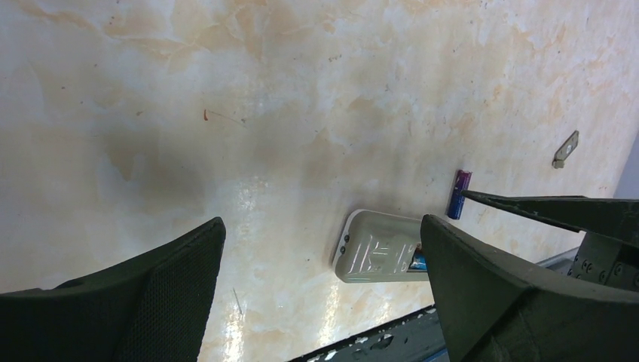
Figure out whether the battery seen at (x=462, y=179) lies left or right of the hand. Right, I think.
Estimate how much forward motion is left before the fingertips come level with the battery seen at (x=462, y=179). 0.099 meters.
